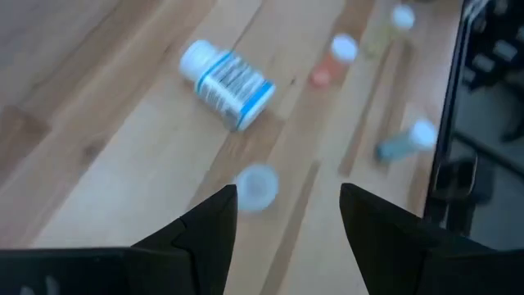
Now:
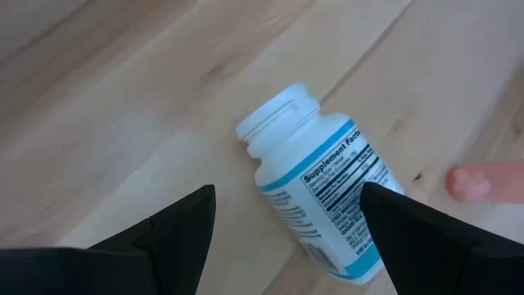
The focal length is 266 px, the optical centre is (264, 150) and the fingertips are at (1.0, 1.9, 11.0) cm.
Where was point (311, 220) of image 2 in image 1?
[222, 92]
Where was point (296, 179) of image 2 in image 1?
[210, 76]
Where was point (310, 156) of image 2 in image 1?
[215, 65]
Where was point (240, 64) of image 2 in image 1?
[179, 44]
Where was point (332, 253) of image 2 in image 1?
[232, 108]
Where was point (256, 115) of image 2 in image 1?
[185, 56]
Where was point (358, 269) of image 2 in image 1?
[249, 107]
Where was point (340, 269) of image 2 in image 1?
[238, 116]
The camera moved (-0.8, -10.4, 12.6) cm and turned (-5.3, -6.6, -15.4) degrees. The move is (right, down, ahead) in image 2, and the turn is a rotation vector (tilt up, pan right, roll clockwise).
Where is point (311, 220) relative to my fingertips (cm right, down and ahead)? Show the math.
In image 1: (222, 92)
Lens distortion: small
Without the rotation = (222, 92) rotated by (5.3, 6.6, 15.4) degrees = (272, 61)
Parallax in y = 61 − 220 = -159 px
Pixels from centre = 61 − 150 = -89 px
Depth = (focal length × move down − pixels from centre × move ahead) ÷ parallax = (266 × (-10.4) − (-89) × 12.6) ÷ (-159) = (-2766.4 − (-1121.4)) ÷ (-159) = -1645 ÷ (-159) = 10.3 cm
Right of the camera = (x − centre x) × depth ÷ focal length = (311 − 264) × 10.3 ÷ 266 = 1.8 cm
Down from the camera = (y − centre y) × depth ÷ focal length = (220 − 150) × 10.3 ÷ 266 = 2.7 cm
Offset = (right, down, depth) − fingertips = (1.8, 2.7, 10.3) − (1.0, 1.9, 11.0) = (0.8, 0.8, -0.7) cm
Between the fingers? yes
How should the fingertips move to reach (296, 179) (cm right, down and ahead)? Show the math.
In image 1: (210, 76)
Lens distortion: small
Without the rotation = (210, 76) rotated by (5.3, 6.6, 15.4) degrees = (265, 42)
Parallax in y = 42 − 179 = -137 px
Pixels from centre = 42 − 150 = -108 px
Depth = (focal length × move down − pixels from centre × move ahead) ÷ parallax = (266 × (-10.4) − (-108) × 12.6) ÷ (-137) = (-2766.4 − (-1360.8)) ÷ (-137) = -1405.6 ÷ (-137) = 10.3 cm
Right of the camera = (x − centre x) × depth ÷ focal length = (296 − 264) × 10.3 ÷ 266 = 1.2 cm
Down from the camera = (y − centre y) × depth ÷ focal length = (179 − 150) × 10.3 ÷ 266 = 1.1 cm
Offset = (right, down, depth) − fingertips = (1.2, 1.1, 10.3) − (1.0, 1.9, 11.0) = (0.2, -0.8, -0.7) cm
Between the fingers? yes
